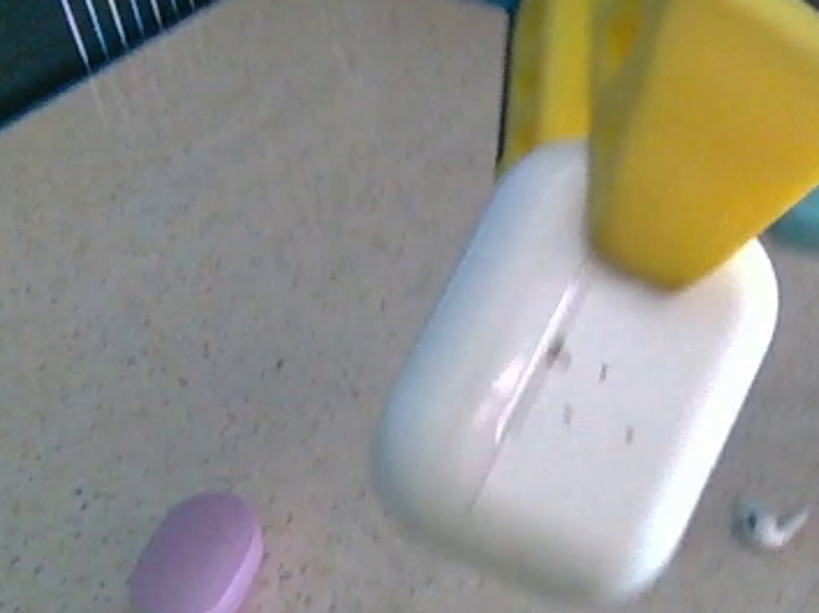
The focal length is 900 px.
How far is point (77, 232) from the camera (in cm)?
51.4
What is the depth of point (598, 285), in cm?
11.2
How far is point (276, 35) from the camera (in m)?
0.677
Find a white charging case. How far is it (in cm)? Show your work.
Location: (565, 399)
Edges: (436, 309), (717, 450)
Apparent size = √((717 - 436)² + (450 - 309)²) = 314 px
Actual size ≈ 4.0 cm
Depth = focal length · actual size / apparent size = 900 · 4.0 / 314 = 11.5 cm
